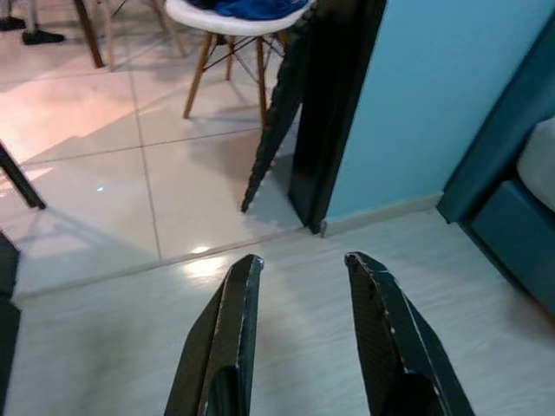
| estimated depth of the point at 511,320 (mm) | 925 |
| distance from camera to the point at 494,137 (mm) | 903 |
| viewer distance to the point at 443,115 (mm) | 846 |
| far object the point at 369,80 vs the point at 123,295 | point at 123,295 |
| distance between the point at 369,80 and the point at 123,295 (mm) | 759 |
